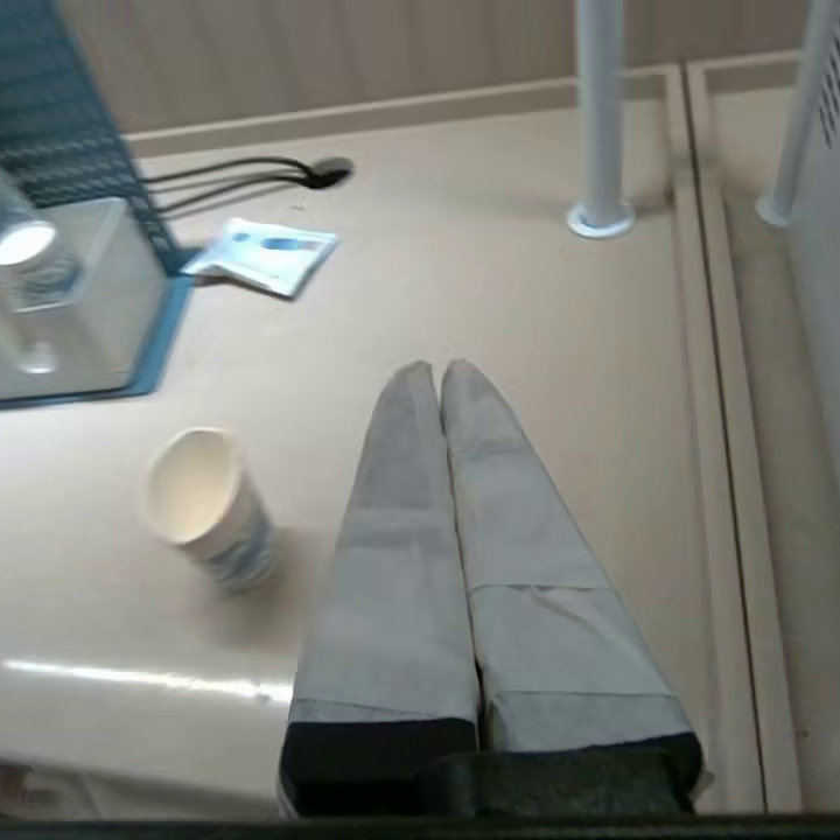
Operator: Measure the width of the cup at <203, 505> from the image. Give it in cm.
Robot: 6.4 cm
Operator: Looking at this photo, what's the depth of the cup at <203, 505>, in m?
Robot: 0.461 m
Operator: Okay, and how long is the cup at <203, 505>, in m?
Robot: 0.104 m
